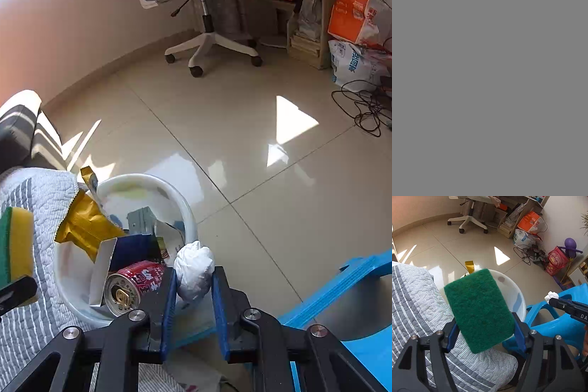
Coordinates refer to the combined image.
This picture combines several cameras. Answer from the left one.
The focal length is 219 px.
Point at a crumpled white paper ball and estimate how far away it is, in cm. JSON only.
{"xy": [195, 270], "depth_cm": 12.3}
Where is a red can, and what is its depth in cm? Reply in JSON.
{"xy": [132, 286], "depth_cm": 19.5}
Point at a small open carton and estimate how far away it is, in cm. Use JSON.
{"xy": [102, 274], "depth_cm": 21.7}
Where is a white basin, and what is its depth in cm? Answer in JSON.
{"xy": [186, 213], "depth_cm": 22.3}
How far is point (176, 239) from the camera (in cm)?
28.3
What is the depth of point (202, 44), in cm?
88.3
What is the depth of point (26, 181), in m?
0.397
